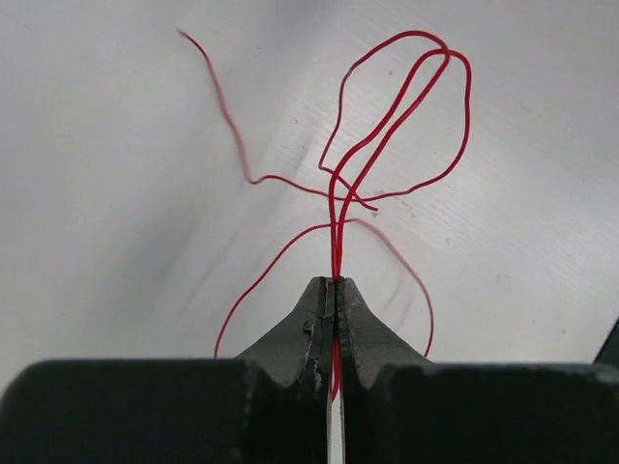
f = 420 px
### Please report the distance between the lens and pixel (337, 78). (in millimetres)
298

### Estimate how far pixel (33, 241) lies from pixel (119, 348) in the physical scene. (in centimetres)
9.2

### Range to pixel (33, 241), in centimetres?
29.3

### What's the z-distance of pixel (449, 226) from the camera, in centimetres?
31.7

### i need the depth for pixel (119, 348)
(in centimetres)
30.6

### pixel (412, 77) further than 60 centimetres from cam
no

